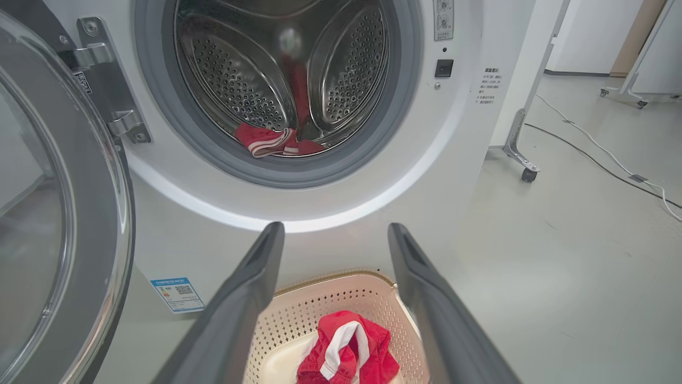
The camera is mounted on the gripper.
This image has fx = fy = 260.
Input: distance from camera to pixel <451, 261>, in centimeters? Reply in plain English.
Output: The distance from the camera to pixel <451, 261> is 63.0 centimeters.
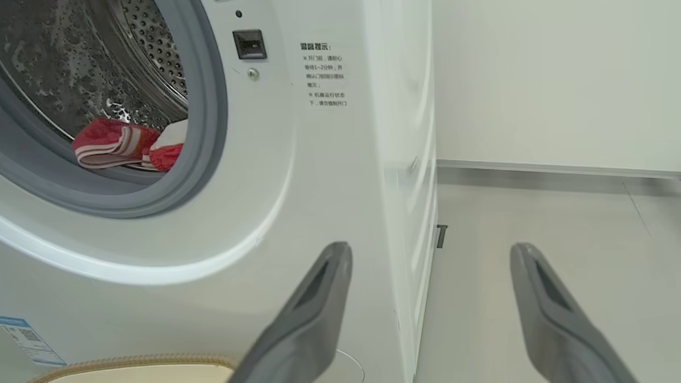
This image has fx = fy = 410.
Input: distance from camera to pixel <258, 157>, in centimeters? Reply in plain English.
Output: The distance from the camera to pixel <258, 157> is 35.6 centimeters.
